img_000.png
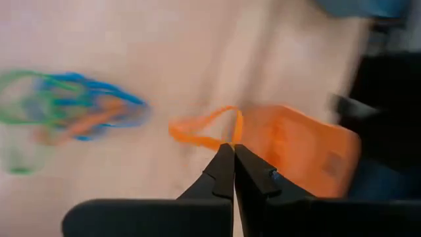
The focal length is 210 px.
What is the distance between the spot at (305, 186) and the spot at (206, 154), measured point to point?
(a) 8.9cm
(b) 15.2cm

b

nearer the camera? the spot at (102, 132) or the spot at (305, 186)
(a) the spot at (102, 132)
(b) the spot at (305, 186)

a

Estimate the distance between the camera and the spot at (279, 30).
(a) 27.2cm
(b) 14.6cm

a

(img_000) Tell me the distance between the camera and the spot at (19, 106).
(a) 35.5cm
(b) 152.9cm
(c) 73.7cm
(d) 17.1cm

d

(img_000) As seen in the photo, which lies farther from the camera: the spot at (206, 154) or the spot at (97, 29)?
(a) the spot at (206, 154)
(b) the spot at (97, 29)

a

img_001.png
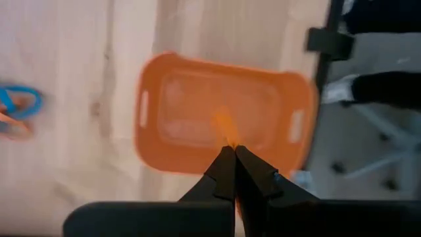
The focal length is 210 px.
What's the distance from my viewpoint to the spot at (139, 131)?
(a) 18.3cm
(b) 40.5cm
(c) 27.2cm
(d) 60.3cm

a

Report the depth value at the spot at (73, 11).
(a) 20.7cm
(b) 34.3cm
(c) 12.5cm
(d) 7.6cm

a

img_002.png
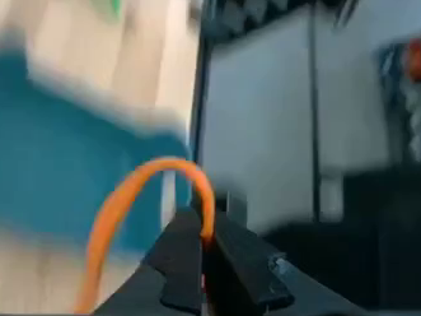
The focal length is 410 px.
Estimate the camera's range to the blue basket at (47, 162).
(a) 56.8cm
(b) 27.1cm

b

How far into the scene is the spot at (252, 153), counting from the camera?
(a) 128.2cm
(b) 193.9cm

b

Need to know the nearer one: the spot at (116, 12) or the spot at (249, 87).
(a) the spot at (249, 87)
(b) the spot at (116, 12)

b

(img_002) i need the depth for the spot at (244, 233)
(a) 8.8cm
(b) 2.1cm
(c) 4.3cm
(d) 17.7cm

a

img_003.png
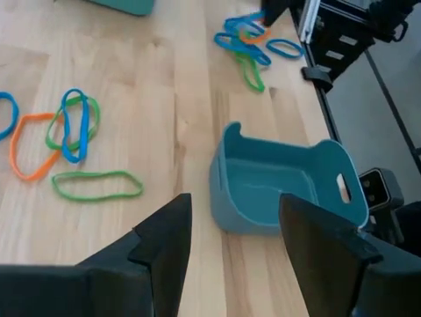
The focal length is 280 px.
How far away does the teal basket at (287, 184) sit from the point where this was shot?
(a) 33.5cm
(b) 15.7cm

a

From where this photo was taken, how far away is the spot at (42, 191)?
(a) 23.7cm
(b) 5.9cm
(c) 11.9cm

a

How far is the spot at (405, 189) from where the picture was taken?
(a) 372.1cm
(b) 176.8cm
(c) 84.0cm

b

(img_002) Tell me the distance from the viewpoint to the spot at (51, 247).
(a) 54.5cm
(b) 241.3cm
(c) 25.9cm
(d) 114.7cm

c

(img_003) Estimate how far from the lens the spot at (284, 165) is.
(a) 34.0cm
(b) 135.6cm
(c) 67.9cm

a

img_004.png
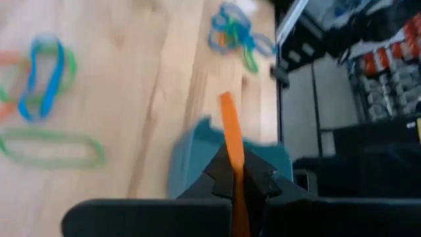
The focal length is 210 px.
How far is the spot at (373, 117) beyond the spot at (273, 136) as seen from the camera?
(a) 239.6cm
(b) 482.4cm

a

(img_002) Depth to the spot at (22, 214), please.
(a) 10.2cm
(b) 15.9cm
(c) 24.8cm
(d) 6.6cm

c

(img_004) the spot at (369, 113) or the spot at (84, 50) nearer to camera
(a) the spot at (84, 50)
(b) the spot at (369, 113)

a

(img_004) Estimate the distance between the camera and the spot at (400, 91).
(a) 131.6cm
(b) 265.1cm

b

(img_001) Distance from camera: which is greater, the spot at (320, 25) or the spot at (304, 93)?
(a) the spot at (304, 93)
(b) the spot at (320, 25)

b

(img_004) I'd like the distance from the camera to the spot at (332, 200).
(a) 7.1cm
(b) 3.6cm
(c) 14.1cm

b

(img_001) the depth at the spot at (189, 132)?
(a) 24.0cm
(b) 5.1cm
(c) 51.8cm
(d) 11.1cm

a

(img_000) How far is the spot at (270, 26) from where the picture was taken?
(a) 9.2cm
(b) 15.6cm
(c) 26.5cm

c

